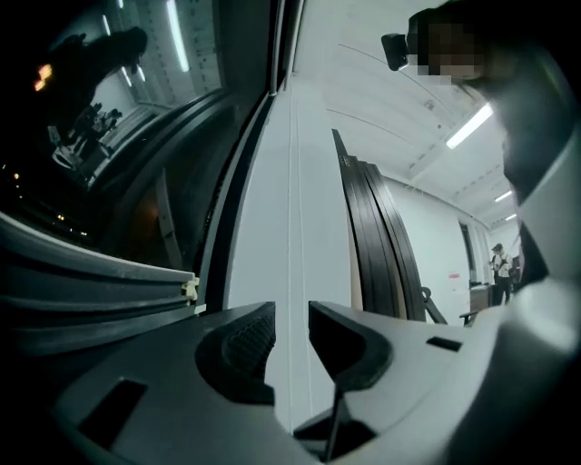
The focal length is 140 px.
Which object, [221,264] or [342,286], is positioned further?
[342,286]

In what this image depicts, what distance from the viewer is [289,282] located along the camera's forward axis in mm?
258

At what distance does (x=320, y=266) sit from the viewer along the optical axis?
277 millimetres

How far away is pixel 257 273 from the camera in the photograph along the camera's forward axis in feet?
0.837

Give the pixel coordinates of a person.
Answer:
(500, 270)

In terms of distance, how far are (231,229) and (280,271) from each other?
12.6 cm

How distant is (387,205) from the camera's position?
60.6 centimetres

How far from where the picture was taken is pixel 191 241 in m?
0.175

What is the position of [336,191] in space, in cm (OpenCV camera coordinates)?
(11.9, -11.4, 34.9)

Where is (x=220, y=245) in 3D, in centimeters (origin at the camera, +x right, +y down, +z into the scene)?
(-13.0, 2.2, 23.0)

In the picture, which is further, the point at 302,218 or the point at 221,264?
the point at 302,218

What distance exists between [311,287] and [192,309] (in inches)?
8.26

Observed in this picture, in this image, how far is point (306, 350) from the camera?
0.717 ft

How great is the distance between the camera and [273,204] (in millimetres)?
310

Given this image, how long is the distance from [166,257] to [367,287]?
0.434 metres

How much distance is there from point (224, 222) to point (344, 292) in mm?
283

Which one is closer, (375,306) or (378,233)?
(375,306)

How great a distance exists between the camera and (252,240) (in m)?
0.276
